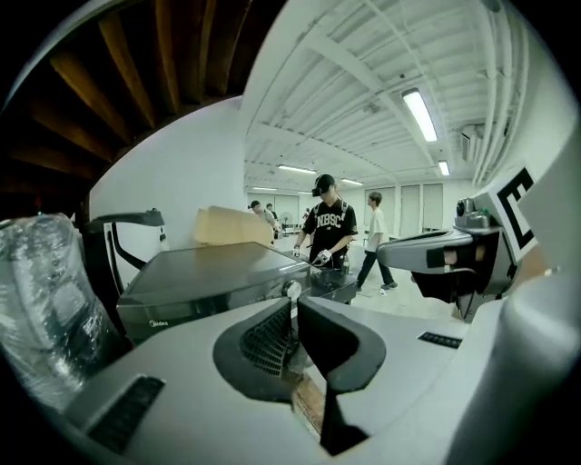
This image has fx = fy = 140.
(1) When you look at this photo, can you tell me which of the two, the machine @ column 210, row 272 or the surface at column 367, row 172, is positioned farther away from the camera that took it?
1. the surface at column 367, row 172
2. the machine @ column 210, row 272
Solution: 1.
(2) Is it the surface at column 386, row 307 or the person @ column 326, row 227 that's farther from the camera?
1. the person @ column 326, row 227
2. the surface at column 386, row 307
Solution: 2.
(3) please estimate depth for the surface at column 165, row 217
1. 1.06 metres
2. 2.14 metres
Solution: 1.
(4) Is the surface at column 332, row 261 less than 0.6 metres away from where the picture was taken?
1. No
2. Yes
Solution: 1.
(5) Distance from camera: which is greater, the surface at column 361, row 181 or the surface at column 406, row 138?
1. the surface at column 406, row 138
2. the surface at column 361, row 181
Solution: 2.
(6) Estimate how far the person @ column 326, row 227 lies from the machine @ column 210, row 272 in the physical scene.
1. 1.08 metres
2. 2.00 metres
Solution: 1.
